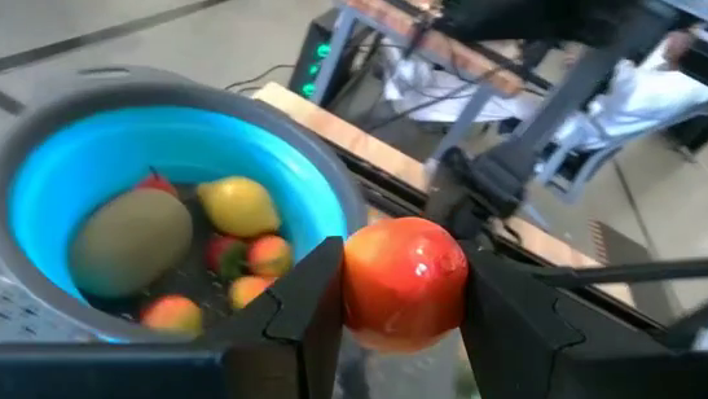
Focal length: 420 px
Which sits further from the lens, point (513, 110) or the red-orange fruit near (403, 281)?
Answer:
point (513, 110)
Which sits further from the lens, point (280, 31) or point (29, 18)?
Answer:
point (280, 31)
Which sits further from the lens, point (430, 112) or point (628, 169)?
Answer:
point (628, 169)
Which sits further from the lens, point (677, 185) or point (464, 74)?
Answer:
point (677, 185)
